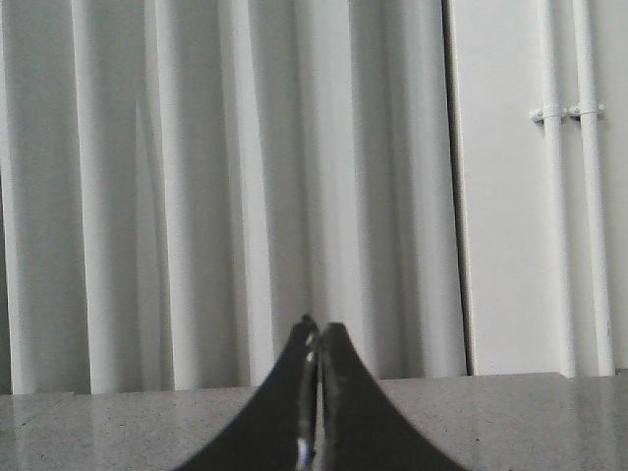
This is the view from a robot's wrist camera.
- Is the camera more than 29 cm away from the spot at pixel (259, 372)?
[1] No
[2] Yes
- [2]
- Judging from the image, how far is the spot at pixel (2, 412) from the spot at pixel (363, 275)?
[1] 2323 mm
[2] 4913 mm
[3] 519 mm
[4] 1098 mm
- [3]
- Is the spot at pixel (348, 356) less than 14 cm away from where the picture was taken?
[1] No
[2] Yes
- [2]
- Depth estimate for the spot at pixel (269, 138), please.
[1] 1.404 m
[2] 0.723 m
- [2]
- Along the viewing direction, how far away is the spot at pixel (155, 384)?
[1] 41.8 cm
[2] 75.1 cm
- [2]
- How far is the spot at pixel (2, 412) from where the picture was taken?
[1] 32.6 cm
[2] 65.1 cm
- [2]
